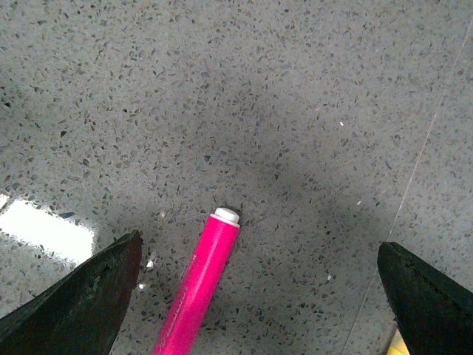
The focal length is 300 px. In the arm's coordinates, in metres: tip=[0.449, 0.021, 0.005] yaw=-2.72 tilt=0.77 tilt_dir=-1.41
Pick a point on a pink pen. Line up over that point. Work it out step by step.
Pink pen: pixel (181, 325)
Spot straight below the gripper: (237, 246)
Gap right in the image ≈ -0.022 m
Gap up in the image ≈ -0.032 m
Image right, in the arm's axes = (cos(yaw), sin(yaw)) = (cos(-2.72), sin(-2.72)) = (-0.912, -0.409)
Image up, in the arm's axes = (-sin(yaw), cos(yaw)) = (0.409, -0.912)
Move = gap right × image right + gap up × image up = -0.022 × (-0.912, -0.409) + (-0.032) × (0.409, -0.912) = (0.007, 0.038) m
Target = tip + move = (0.449, 0.021) + (0.007, 0.038) = (0.456, 0.059) m
Distance to move = √(0.007² + 0.038²) = 0.039 m
Lined up to begin with (within 0.02 m)? 0.039 ≥ 0.02, so no
